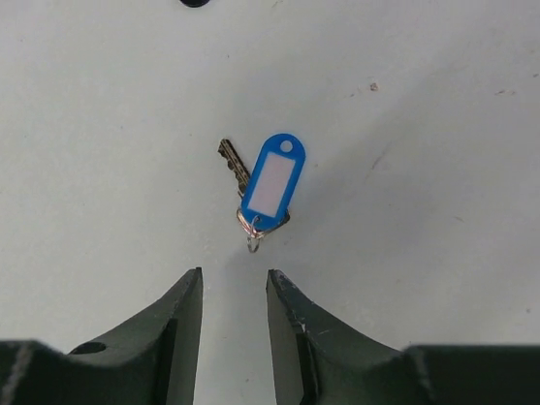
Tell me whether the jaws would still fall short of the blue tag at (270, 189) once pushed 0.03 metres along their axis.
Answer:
yes
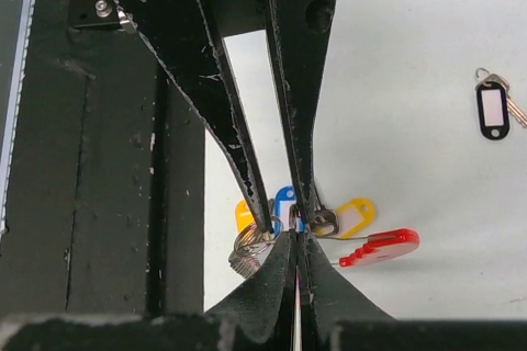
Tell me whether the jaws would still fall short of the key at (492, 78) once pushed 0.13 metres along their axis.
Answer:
yes
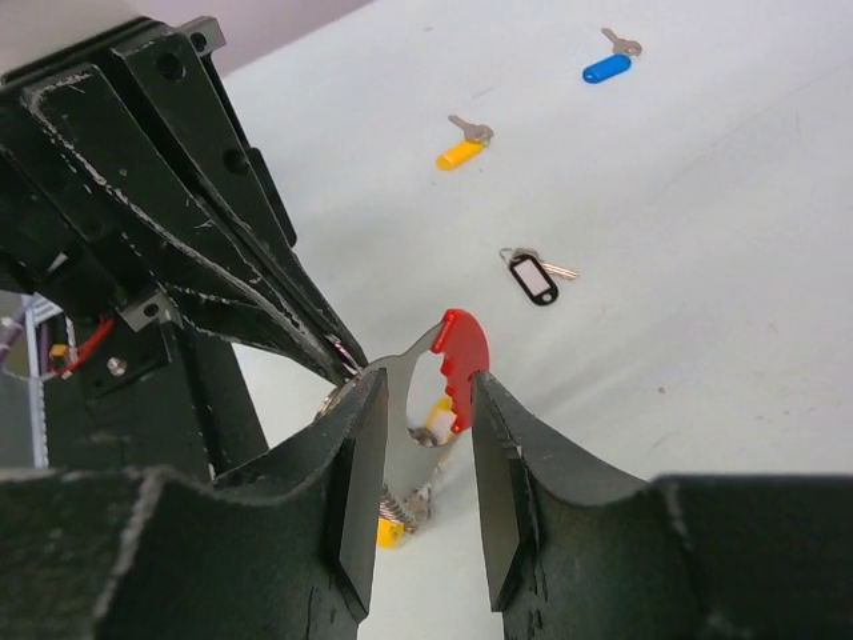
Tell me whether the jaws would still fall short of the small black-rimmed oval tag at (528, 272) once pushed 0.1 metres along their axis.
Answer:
yes
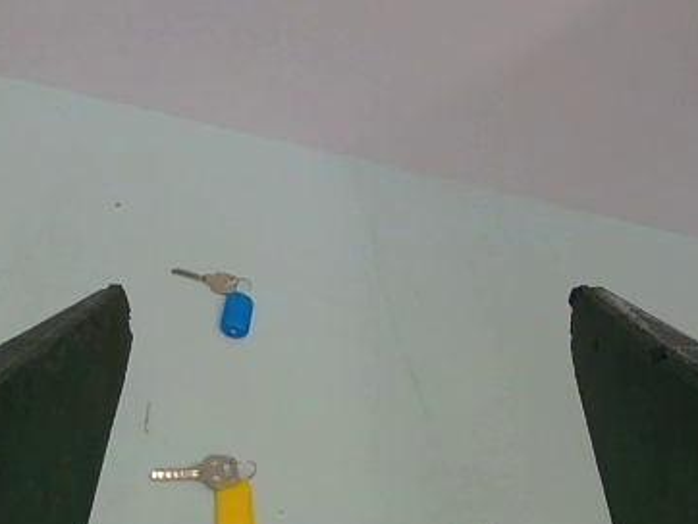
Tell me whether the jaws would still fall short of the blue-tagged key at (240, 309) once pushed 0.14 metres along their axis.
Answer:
yes
